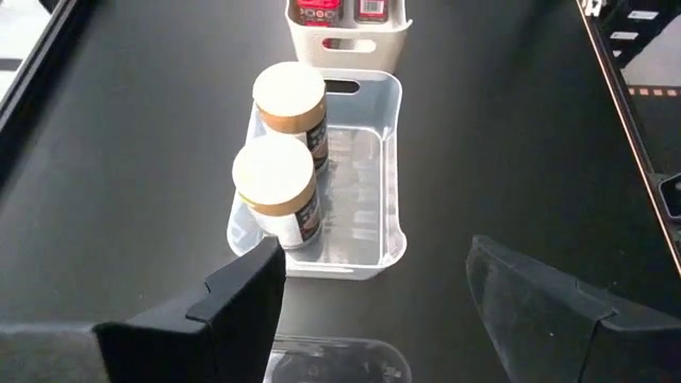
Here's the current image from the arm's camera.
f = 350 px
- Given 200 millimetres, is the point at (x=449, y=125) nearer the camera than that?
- No.
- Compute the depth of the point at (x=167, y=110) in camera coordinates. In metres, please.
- About 0.425 metres.
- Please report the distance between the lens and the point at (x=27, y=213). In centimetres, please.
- About 35.9 centimetres.
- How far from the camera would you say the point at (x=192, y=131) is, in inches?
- About 16.2 inches.
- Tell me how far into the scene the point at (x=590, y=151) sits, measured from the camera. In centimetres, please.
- About 40.9 centimetres.
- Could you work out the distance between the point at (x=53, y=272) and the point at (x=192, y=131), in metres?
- About 0.199 metres.
